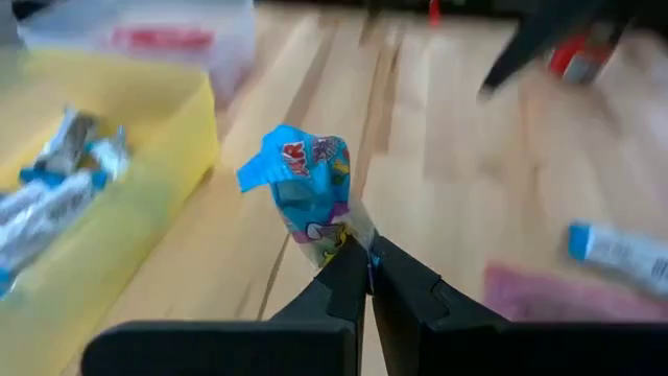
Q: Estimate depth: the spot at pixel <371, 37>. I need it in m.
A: 0.421 meters.
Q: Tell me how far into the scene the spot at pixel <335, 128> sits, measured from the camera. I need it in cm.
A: 30.8 centimeters.
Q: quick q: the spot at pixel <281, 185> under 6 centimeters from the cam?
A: No.
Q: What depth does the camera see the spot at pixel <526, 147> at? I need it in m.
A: 0.291 meters.
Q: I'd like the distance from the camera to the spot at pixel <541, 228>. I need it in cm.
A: 23.8 centimeters.
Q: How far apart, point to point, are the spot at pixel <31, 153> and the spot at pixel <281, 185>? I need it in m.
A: 0.316 meters.
